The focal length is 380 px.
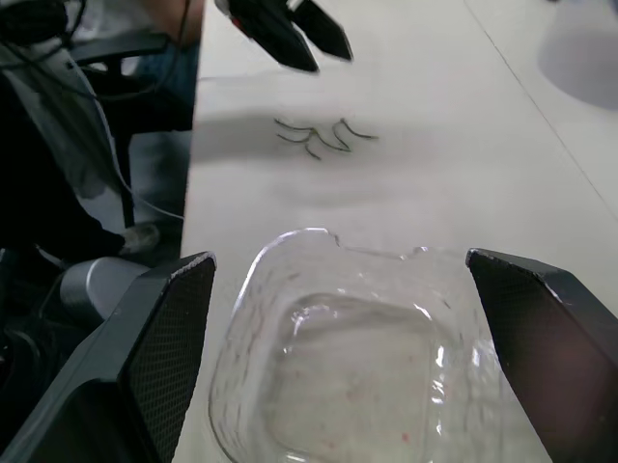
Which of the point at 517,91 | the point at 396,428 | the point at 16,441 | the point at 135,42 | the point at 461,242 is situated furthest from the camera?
the point at 135,42

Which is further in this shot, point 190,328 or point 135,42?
point 135,42

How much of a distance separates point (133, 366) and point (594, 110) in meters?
0.530

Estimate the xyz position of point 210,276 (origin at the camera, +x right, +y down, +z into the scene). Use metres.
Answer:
(-0.026, 0.012, 0.100)

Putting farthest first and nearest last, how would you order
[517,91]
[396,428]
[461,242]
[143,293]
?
1. [517,91]
2. [461,242]
3. [396,428]
4. [143,293]

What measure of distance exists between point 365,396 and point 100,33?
36.80 inches

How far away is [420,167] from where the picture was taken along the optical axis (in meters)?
0.386

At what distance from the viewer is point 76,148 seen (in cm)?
88.5

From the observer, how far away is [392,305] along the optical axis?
11.85 inches

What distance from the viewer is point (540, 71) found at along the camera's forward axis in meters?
0.467

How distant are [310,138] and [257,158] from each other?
0.208 ft

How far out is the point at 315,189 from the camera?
0.377 meters

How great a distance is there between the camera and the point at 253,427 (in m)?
0.257

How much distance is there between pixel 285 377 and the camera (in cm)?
27.5

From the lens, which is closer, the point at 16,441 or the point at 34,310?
the point at 16,441

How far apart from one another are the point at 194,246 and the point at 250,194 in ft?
0.248

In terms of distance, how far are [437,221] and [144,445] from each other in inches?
12.67

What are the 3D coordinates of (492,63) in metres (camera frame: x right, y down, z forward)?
(0.234, -0.216, 0.479)

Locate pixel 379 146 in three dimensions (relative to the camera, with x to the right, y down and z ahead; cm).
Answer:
(7.5, -9.2, 40.7)

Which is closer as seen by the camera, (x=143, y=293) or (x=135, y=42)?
(x=143, y=293)

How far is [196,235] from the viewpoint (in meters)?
0.356

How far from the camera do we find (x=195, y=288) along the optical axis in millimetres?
86

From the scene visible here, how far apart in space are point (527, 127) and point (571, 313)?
418 millimetres
